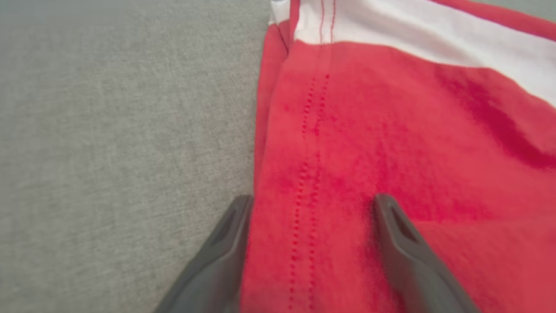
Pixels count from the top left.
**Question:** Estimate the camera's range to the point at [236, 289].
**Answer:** The photo places the point at [236, 289] at a depth of 3.2 inches.

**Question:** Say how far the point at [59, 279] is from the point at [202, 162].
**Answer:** The estimated distance from the point at [202, 162] to the point at [59, 279] is 2.0 inches.

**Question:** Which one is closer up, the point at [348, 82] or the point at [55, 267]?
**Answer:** Weighing the point at [348, 82] against the point at [55, 267] for camera distance, the nearer is the point at [55, 267].

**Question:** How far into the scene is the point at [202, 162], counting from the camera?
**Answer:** The camera is separated from the point at [202, 162] by 4.3 inches.

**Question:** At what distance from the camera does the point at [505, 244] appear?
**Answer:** The camera is separated from the point at [505, 244] by 3.3 inches.

